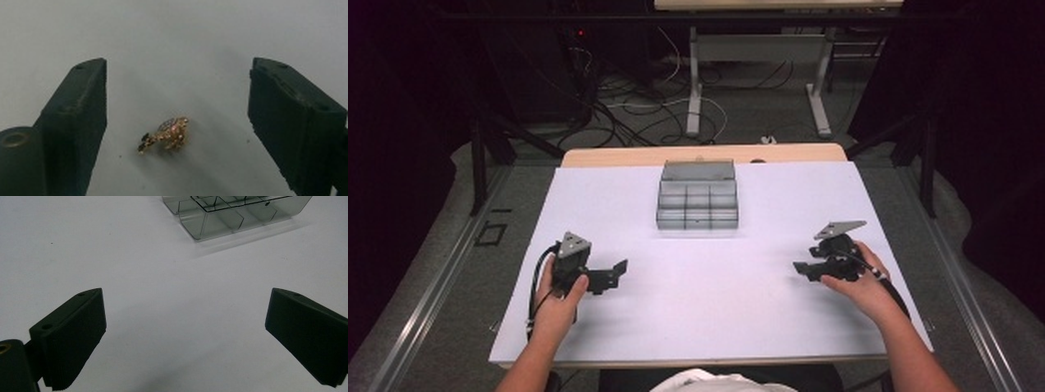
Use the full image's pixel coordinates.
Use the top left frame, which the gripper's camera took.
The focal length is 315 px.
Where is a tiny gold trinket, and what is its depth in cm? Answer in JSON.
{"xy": [168, 136], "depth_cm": 11.5}
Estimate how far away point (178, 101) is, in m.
0.128
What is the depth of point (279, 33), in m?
0.139
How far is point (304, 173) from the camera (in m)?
0.070
